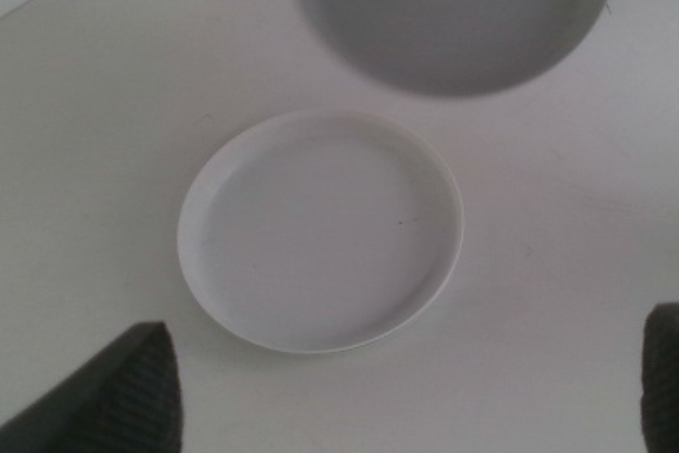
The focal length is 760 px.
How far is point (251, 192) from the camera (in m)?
0.542
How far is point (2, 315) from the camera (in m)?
0.489
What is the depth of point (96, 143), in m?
0.574
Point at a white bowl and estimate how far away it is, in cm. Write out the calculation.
Position in the image: (320, 229)
Endpoints: (177, 232), (462, 232)
Span in pixels = 462 - 177 = 285 px
Physical span ~ 18.7 cm
Depth = focal length * physical span / span in pixels = 760 * 18.7 / 285 = 49.9 cm
